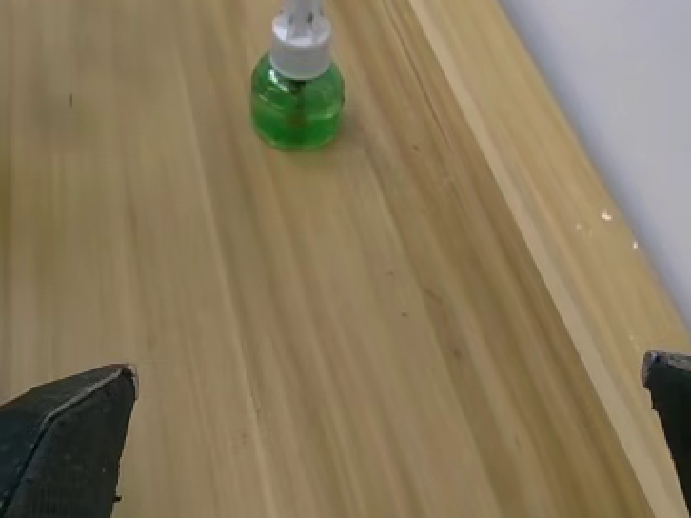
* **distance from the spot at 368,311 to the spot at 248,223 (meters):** 0.065
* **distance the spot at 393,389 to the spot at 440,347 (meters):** 0.028
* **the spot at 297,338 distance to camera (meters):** 0.290
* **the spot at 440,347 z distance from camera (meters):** 0.295
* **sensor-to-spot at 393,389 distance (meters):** 0.281
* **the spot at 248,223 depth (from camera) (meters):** 0.321
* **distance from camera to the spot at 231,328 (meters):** 0.289
